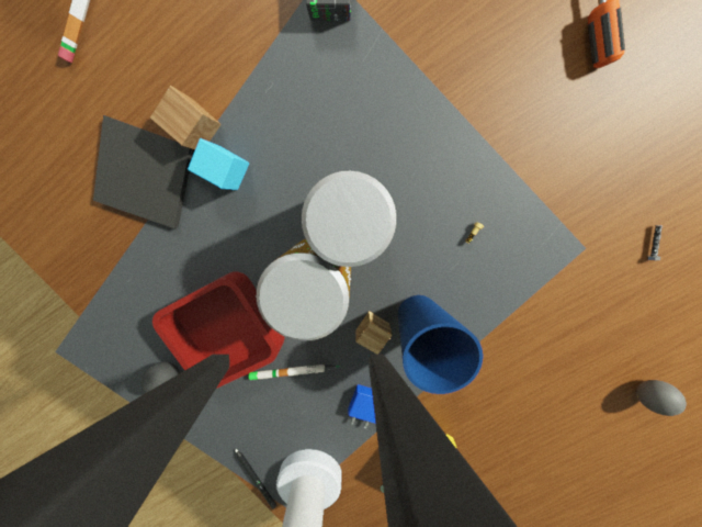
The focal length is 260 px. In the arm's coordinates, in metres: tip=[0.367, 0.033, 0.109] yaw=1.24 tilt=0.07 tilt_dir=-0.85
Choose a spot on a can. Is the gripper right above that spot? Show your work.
Can: at (303, 294)
Going straight down, the gripper lands at: (322, 294)
Gap right in the image ~ -0.015 m
Gap up in the image ~ 0.000 m
Image right, in the arm's axes = (cos(yaw), sin(yaw)) = (cos(1.24), sin(1.24)) = (0.325, 0.946)
Image up, in the arm's axes = (-sin(yaw), cos(yaw)) = (-0.946, 0.325)
Move = gap right * image right + gap up * image up = -0.015 * (0.325, 0.946) + 0.000 * (-0.946, 0.325) = (-0.005, -0.014) m
Goal = tip + move = (0.367, 0.033) + (-0.005, -0.014) = (0.362, 0.019) m
Distance to move = sqrt((-0.005)**2 + (-0.014)**2) = 0.015 m
Lined up (within 0.02 m)? 0.015 < 0.02, so yes
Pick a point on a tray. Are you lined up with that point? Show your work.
Tray: at (219, 327)
Going straight down, the gripper lands at: (322, 294)
Gap right in the image ~ -0.143 m
Gap up in the image ~ -0.085 m
Image right, in the arm's axes = (cos(yaw), sin(yaw)) = (cos(1.24), sin(1.24)) = (0.325, 0.946)
Image up, in the arm's axes = (-sin(yaw), cos(yaw)) = (-0.946, 0.325)
Move = gap right * image right + gap up * image up = -0.143 * (0.325, 0.946) + (-0.085) * (-0.946, 0.325) = (0.034, -0.163) m
Goal = tip + move = (0.367, 0.033) + (0.034, -0.163) = (0.401, -0.130) m
Distance to move = sqrt(0.034**2 + (-0.163)**2) = 0.167 m
Lined up (within 0.02 m)? 0.167 >= 0.02, so no
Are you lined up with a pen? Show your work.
Pen: at (291, 371)
Going straight down, the gripper lands at: (322, 294)
Gap right in the image ~ -0.055 m
Gap up in the image ~ -0.142 m
Image right, in the arm's axes = (cos(yaw), sin(yaw)) = (cos(1.24), sin(1.24)) = (0.325, 0.946)
Image up, in the arm's axes = (-sin(yaw), cos(yaw)) = (-0.946, 0.325)
Move = gap right * image right + gap up * image up = -0.055 * (0.325, 0.946) + (-0.142) * (-0.946, 0.325) = (0.116, -0.098) m
Goal = tip + move = (0.367, 0.033) + (0.116, -0.098) = (0.483, -0.065) m
Distance to move = sqrt(0.116**2 + (-0.098)**2) = 0.152 m
Lined up (within 0.02 m)? 0.152 >= 0.02, so no
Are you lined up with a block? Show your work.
Block: at (373, 333)
Going straight down, the gripper lands at: (322, 294)
Gap right in the image ~ 0.047 m
Gap up in the image ~ -0.075 m
Image right, in the arm's axes = (cos(yaw), sin(yaw)) = (cos(1.24), sin(1.24)) = (0.325, 0.946)
Image up, in the arm's axes = (-sin(yaw), cos(yaw)) = (-0.946, 0.325)
Move = gap right * image right + gap up * image up = 0.047 * (0.325, 0.946) + (-0.075) * (-0.946, 0.325) = (0.086, 0.020) m
Goal = tip + move = (0.367, 0.033) + (0.086, 0.020) = (0.453, 0.053) m
Distance to move = sqrt(0.086**2 + 0.020**2) = 0.088 m
Lined up (within 0.02 m)? 0.088 >= 0.02, so no
